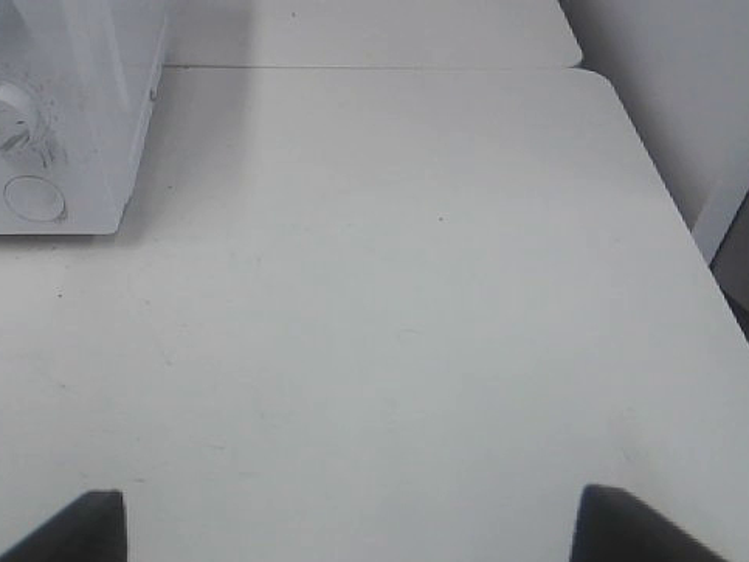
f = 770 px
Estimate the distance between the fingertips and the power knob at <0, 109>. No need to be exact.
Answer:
About 393 mm.
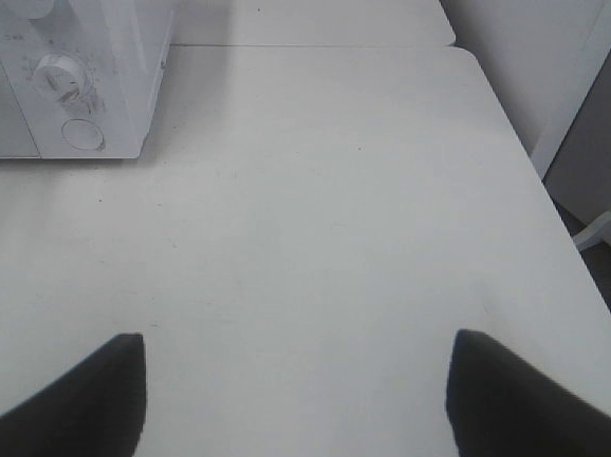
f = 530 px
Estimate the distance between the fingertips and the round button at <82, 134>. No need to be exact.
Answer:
About 437 mm.
